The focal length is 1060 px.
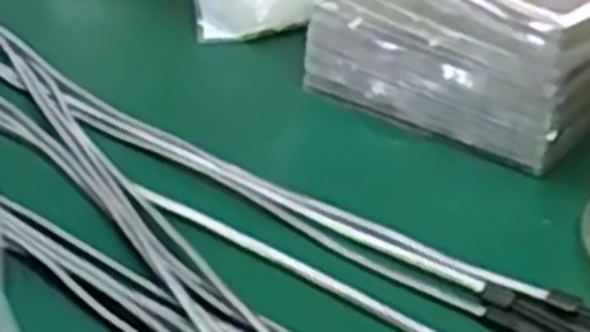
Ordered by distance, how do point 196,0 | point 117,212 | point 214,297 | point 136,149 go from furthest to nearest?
point 196,0 > point 136,149 > point 117,212 > point 214,297

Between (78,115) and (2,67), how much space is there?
0.335ft

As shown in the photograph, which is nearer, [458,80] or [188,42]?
[458,80]

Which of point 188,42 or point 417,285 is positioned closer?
point 417,285

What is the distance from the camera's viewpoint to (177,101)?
3.308ft

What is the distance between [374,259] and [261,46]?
1.102 ft

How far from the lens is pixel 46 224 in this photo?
0.69m

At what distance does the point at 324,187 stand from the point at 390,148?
6.3cm

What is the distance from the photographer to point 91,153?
31.16 inches

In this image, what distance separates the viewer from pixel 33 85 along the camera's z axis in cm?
88.1

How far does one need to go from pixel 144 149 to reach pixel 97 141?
0.04 m

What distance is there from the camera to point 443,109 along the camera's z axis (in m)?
0.86

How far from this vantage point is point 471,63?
82.7 cm

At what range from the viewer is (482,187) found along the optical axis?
84.9cm

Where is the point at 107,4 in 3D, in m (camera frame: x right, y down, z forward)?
(-0.196, -0.169, 1.097)

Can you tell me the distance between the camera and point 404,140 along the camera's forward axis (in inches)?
33.87

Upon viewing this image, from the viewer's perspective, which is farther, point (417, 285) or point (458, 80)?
point (458, 80)

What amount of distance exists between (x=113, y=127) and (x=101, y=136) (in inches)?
0.95

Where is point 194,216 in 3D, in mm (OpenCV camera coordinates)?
(-70, 35, 743)

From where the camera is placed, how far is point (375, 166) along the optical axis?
86.4 cm

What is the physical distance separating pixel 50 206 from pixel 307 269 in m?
0.18

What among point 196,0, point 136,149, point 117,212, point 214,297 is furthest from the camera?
point 196,0

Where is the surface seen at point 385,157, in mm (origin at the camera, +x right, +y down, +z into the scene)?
(72, -7, 863)
